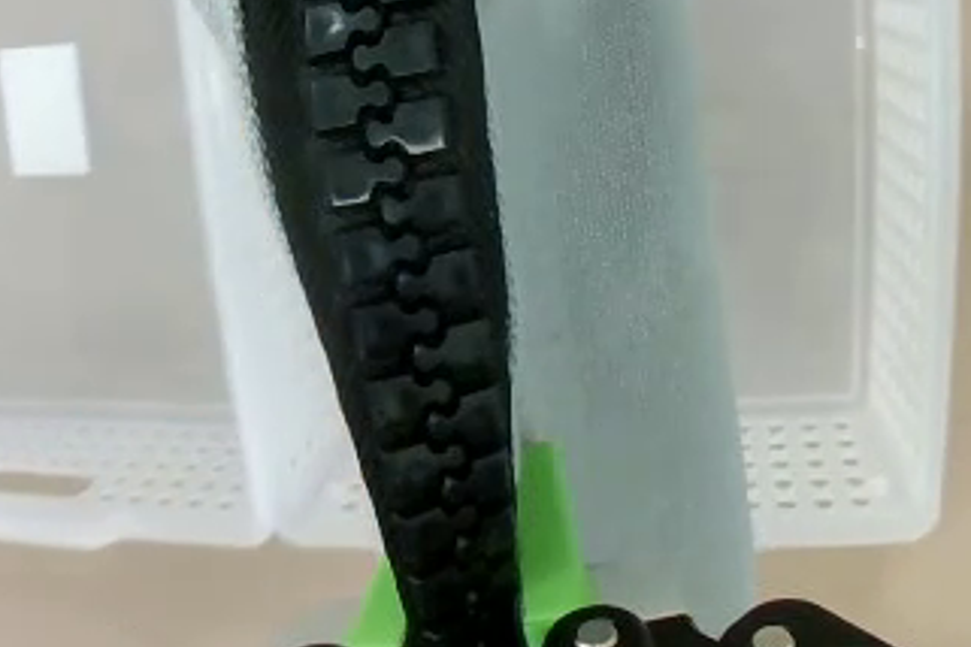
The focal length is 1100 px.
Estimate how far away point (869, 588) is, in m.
0.399
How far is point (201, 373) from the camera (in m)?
0.422
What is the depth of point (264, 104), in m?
0.110
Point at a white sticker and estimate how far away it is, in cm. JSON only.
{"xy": [43, 104], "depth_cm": 40.6}
